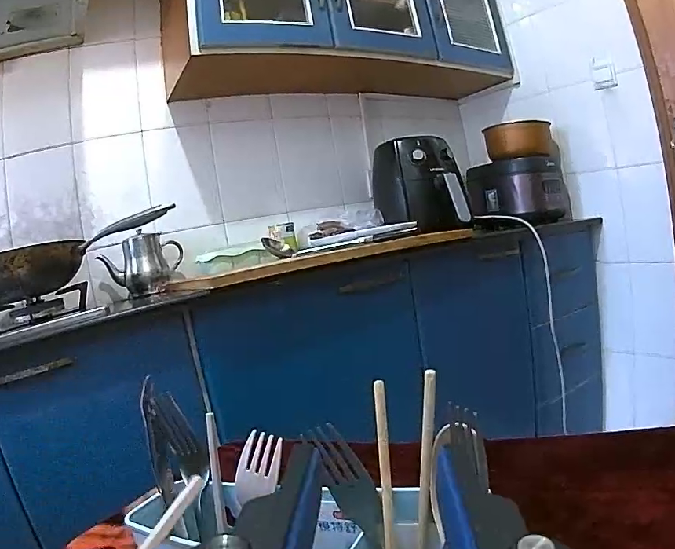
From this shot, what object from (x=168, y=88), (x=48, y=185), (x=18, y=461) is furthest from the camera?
(x=168, y=88)

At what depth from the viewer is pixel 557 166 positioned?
137.2cm

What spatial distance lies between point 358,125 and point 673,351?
1.237m

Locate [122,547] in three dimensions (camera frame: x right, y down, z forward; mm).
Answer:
(-206, 242, 360)

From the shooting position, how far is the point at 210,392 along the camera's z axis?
0.787 m

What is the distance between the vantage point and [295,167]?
1434 millimetres

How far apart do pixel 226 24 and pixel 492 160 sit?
0.894 metres

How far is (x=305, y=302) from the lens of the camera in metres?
0.880

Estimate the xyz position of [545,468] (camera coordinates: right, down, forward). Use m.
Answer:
(0.188, 0.172, 0.380)

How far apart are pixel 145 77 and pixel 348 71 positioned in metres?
0.581

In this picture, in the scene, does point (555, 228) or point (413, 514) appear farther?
point (555, 228)

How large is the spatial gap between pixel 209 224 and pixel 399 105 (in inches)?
31.50

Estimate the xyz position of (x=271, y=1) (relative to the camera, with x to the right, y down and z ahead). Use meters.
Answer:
(-0.176, -0.697, 1.080)

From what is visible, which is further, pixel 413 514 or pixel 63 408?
pixel 63 408

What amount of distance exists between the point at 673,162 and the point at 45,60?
173.0 cm

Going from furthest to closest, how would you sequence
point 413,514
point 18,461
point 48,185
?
point 48,185 → point 18,461 → point 413,514

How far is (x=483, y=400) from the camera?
1.111m

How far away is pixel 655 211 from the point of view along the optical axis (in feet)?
3.903

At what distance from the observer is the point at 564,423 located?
1300 millimetres

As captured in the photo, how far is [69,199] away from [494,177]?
120.5cm

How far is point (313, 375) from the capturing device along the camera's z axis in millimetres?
885

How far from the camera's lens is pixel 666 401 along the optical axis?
122.4 centimetres

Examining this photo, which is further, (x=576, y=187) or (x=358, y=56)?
(x=576, y=187)
